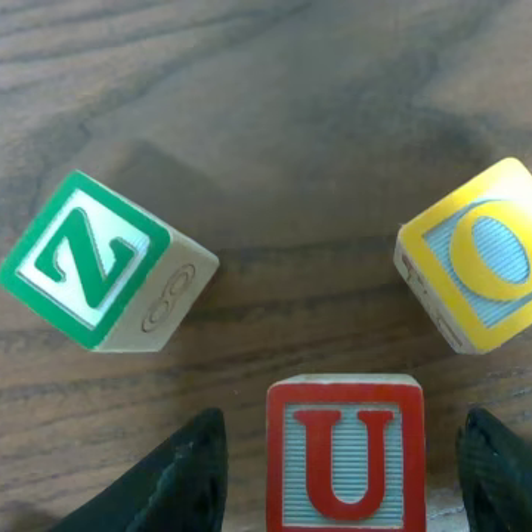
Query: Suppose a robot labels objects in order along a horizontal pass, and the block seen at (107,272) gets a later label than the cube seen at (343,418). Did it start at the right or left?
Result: right
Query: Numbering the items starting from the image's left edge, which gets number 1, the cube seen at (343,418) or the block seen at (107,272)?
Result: the block
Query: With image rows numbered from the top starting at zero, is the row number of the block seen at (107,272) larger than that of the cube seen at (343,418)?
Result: no
